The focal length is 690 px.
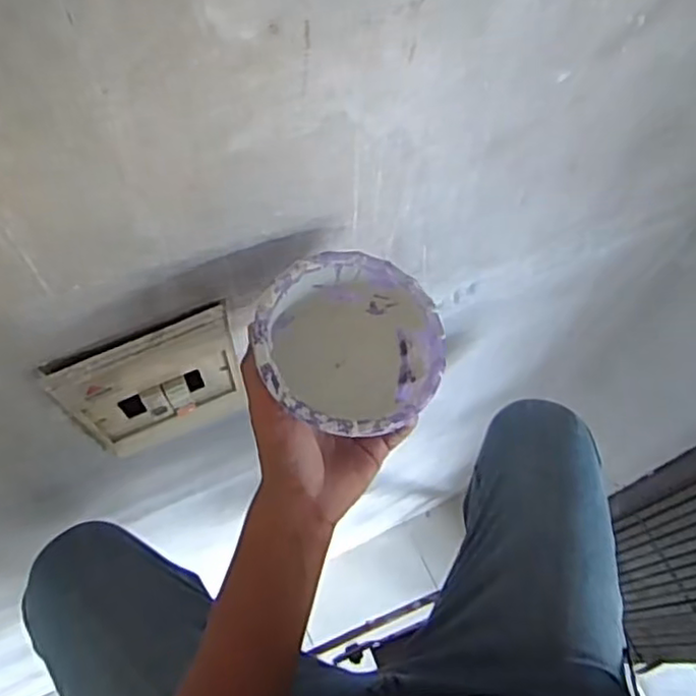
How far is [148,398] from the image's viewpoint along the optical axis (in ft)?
1.907

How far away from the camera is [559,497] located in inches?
27.28

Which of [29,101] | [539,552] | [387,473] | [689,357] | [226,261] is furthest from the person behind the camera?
[387,473]

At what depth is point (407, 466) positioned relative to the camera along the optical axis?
161.4 cm

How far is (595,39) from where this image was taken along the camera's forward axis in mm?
453

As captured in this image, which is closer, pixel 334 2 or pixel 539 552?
pixel 334 2

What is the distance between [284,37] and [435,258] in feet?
1.081

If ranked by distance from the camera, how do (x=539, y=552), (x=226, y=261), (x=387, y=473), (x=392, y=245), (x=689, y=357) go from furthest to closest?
(x=387, y=473)
(x=689, y=357)
(x=539, y=552)
(x=392, y=245)
(x=226, y=261)

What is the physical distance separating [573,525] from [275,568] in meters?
0.351

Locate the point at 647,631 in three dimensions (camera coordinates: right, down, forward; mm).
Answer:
(626, 592, 1446)

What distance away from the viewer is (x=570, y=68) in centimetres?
46.9

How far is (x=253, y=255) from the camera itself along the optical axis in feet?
1.639

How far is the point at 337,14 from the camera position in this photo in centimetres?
34.1

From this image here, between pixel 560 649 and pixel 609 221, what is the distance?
436 millimetres

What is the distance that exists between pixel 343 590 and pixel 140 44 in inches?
77.53

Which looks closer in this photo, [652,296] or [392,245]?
[392,245]

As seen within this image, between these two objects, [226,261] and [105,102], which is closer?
[105,102]

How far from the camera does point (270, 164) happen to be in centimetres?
41.9

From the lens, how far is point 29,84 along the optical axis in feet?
0.983

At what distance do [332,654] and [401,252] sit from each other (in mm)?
419

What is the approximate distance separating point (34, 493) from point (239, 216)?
15.88 inches

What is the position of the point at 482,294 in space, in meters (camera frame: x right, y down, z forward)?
(0.149, -0.059, 0.768)

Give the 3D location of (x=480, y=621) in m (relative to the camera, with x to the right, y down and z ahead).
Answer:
(0.123, 0.254, 0.643)
